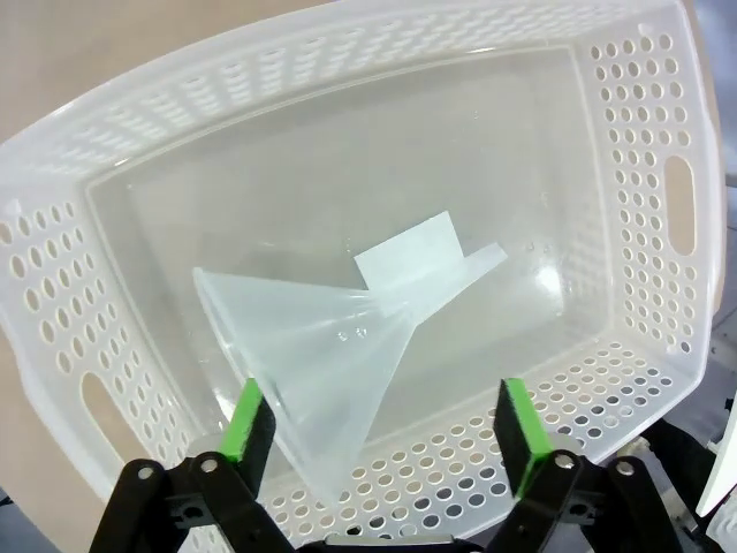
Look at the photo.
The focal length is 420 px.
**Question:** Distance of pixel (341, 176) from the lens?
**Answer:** Close to 18.2 centimetres.

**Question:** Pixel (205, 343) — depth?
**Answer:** Its depth is about 18.7 centimetres.

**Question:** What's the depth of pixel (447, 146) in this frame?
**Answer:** 19.0 centimetres from the camera.

